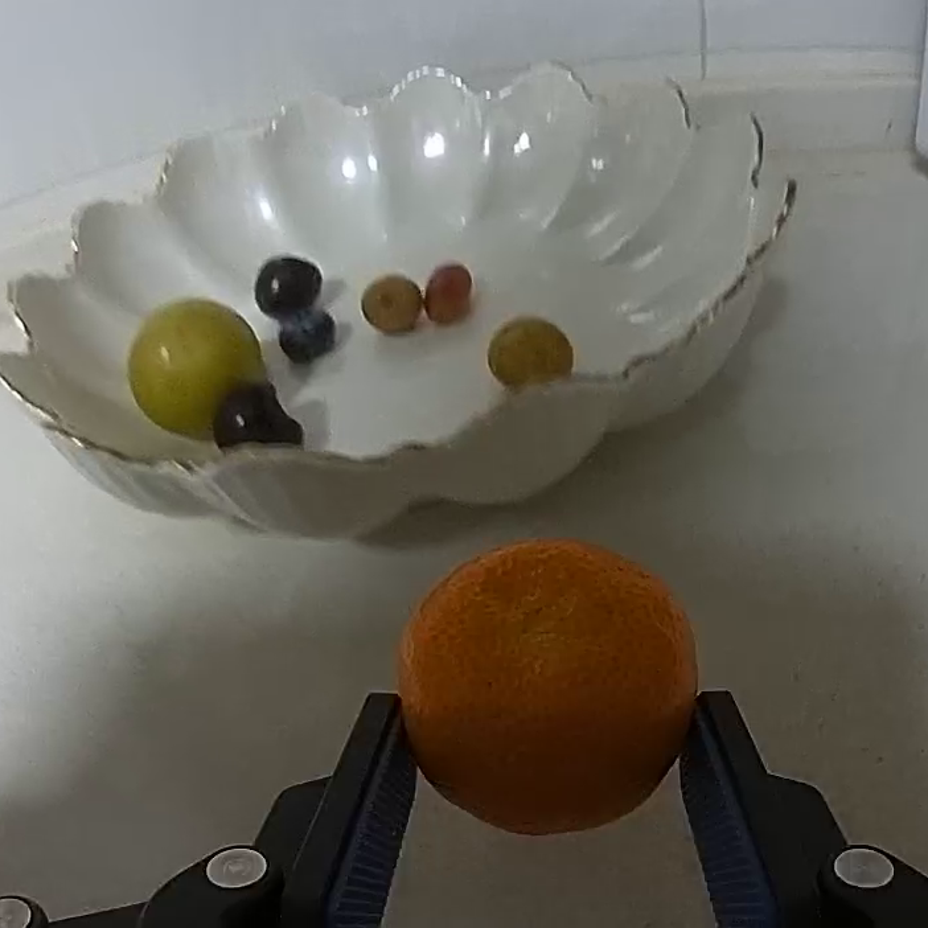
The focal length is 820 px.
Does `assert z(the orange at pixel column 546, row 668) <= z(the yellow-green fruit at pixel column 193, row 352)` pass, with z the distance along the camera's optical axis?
Yes
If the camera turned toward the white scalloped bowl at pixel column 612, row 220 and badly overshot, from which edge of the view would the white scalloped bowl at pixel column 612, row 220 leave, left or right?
Left
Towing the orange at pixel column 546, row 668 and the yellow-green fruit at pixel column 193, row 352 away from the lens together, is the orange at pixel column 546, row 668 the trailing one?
Yes
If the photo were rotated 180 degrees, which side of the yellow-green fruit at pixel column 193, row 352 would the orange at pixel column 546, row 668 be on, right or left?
Left
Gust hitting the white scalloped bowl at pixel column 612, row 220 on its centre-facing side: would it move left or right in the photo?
Right
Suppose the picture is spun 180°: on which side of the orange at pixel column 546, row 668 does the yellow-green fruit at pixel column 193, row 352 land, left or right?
Right
